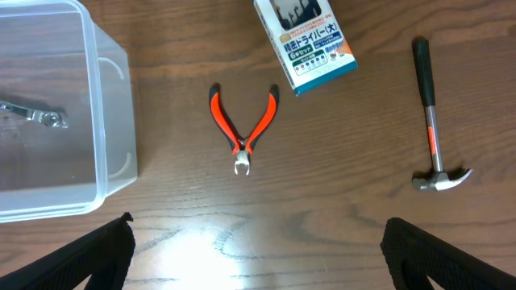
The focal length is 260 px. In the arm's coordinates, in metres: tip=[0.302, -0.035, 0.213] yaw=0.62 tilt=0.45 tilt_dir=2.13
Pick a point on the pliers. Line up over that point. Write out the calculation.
Pliers: at (243, 147)
Where the gripper would land: (251, 176)
Gap right in the picture ~ -0.011 m
Gap up in the picture ~ 0.035 m
Picture right, in the arm's axes = (cos(yaw), sin(yaw)) = (cos(0.62), sin(0.62)) = (0.814, 0.581)
Picture up, in the arm's axes = (-sin(yaw), cos(yaw)) = (-0.581, 0.814)
Move = gap right * picture right + gap up * picture up = -0.011 * (0.814, 0.581) + 0.035 * (-0.581, 0.814) = (-0.029, 0.022) m
Target = tip + move = (0.302, -0.035) + (-0.029, 0.022) = (0.273, -0.013) m
Distance to move = sqrt((-0.029)**2 + 0.022**2) = 0.036 m
Lined up to begin with (within 0.02 m)? 0.036 >= 0.02, so no
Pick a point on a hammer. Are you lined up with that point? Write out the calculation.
Hammer: at (439, 184)
Where the gripper would land: (251, 176)
Gap right in the picture ~ 0.223 m
Gap up in the picture ~ -0.007 m
Picture right, in the arm's axes = (cos(yaw), sin(yaw)) = (cos(0.62), sin(0.62)) = (0.814, 0.581)
Picture up, in the arm's axes = (-sin(yaw), cos(yaw)) = (-0.581, 0.814)
Move = gap right * picture right + gap up * picture up = 0.223 * (0.814, 0.581) + (-0.007) * (-0.581, 0.814) = (0.186, 0.124) m
Target = tip + move = (0.302, -0.035) + (0.186, 0.124) = (0.488, 0.089) m
Distance to move = sqrt(0.186**2 + 0.124**2) = 0.224 m
Lined up (within 0.02 m)? 0.224 >= 0.02, so no
